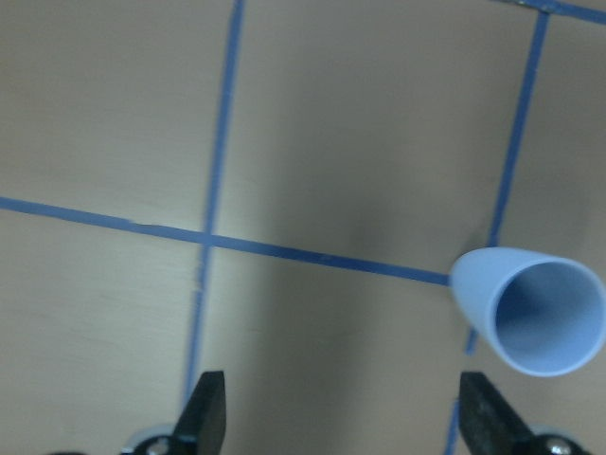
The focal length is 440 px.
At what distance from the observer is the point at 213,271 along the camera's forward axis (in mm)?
430

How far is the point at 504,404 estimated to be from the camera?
0.125m

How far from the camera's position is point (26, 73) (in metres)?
0.406

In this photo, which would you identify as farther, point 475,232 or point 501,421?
point 475,232

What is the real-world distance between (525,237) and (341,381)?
0.754 ft

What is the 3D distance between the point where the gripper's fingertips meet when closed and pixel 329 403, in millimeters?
311

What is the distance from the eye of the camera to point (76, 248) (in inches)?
16.85

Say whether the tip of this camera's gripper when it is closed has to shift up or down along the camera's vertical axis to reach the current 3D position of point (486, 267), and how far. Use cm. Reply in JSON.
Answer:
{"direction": "up", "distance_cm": 2.5}

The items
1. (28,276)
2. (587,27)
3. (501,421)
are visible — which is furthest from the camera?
(28,276)

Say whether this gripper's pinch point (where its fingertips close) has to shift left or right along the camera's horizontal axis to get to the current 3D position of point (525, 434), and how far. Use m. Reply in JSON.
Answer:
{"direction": "right", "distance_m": 0.043}

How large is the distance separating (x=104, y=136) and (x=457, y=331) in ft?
1.286

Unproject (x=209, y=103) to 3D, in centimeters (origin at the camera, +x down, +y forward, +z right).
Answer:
(-11.5, 41.1, -9.1)

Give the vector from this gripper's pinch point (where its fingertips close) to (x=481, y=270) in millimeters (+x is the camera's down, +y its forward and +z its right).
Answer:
(-22, 203, 133)

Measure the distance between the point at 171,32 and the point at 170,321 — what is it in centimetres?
27.6

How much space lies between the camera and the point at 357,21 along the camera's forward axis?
40.1cm

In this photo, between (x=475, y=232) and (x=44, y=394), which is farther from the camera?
(x=44, y=394)

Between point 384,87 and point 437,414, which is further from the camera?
point 437,414

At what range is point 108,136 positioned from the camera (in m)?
0.417

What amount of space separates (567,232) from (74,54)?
49.7 centimetres

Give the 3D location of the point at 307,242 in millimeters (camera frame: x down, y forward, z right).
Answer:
(15, 425, 0)

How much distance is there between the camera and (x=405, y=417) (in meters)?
0.448

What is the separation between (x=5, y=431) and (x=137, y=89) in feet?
1.250

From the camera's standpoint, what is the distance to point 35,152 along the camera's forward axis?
0.417 m

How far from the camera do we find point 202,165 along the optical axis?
418mm

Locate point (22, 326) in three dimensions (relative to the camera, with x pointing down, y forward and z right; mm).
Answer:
(101, 441, -288)

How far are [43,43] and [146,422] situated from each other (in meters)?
0.382

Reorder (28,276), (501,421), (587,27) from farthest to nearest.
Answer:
(28,276) → (587,27) → (501,421)
